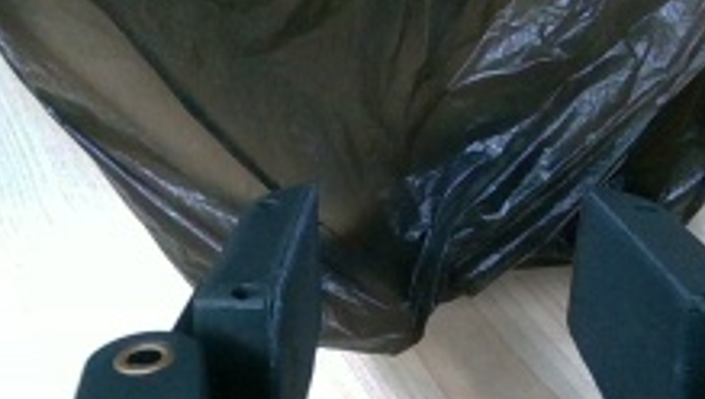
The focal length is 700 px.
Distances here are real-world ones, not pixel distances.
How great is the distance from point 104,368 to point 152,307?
0.464 ft

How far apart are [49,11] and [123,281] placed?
0.138 meters

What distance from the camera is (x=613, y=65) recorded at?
0.092 m

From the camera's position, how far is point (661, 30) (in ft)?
0.300

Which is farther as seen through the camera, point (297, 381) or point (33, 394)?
point (33, 394)

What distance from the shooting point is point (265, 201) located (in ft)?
0.308

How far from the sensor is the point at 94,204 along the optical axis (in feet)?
0.739

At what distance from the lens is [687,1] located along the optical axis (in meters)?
0.091

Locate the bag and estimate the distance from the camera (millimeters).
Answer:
(423, 20), 103 millimeters

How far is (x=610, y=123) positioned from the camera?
0.094 m

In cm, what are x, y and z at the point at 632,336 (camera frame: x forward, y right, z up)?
(8.3, 3.4, -1.7)

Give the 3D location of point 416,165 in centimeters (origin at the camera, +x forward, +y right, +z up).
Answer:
(9.5, 0.9, 0.5)

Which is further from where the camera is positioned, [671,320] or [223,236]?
[223,236]

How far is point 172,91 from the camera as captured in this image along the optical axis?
8.9cm

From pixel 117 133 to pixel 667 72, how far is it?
3.02 inches

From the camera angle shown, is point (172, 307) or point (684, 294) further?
point (172, 307)

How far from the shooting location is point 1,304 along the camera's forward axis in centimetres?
21.7

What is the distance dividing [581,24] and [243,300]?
6.5 cm
